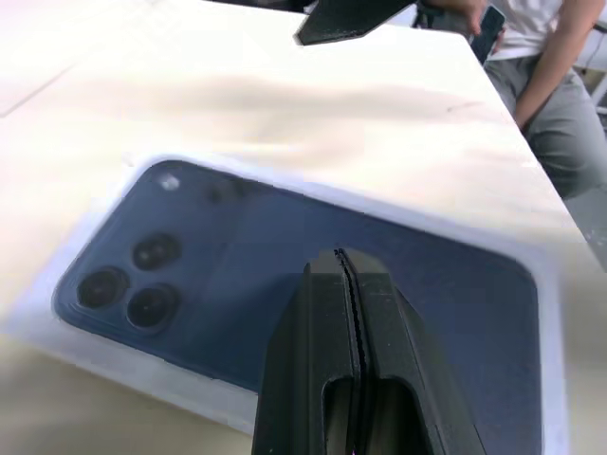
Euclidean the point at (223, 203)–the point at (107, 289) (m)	0.048
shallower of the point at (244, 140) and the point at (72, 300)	point at (72, 300)
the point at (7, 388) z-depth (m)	0.110
